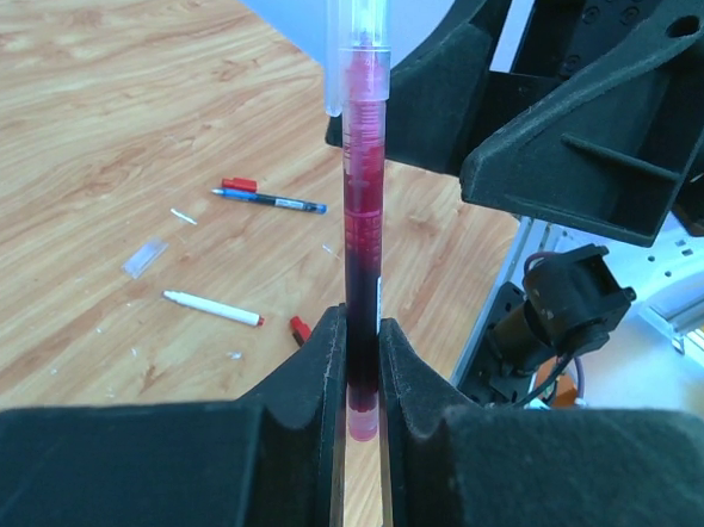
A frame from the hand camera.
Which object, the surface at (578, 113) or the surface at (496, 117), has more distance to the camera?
the surface at (496, 117)
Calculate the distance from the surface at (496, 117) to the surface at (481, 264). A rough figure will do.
approximately 0.41 m
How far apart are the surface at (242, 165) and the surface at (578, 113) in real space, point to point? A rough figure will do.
approximately 0.43 m
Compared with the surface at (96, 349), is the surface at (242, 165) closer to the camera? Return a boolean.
false
